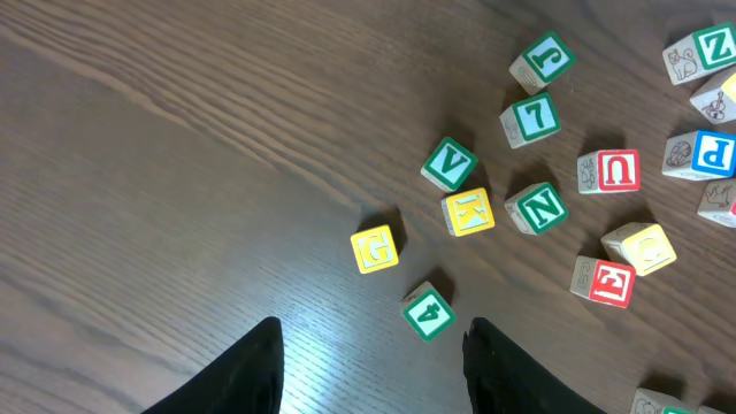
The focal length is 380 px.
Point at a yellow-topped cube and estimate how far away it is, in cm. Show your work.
Position in the image: (466, 206)
Edges: (445, 219), (490, 206)
Span in the image = √((490 - 445)² + (219 - 206)²) = 47 px
Actual span ≈ 3.4 cm
Distance from the camera = focal length · actual span / span in the image = 380 · 3.4 / 47 = 27.5 cm
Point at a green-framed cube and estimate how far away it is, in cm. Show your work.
Position in the image: (451, 162)
Edges: (435, 185), (463, 147)
Span in the image = √((463 - 435)² + (185 - 147)²) = 47 px
Actual span ≈ 3.5 cm
Distance from the camera = focal length · actual span / span in the image = 380 · 3.5 / 47 = 28.3 cm
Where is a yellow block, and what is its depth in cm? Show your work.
Position in the image: (374, 247)
Edges: (369, 230), (380, 269)
Span in the image = √((380 - 369)² + (269 - 230)²) = 41 px
Actual span ≈ 3.0 cm
Distance from the camera = focal length · actual span / span in the image = 380 · 3.0 / 41 = 27.8 cm
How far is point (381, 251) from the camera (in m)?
0.28
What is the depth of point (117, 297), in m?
0.32
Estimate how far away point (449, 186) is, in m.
0.28
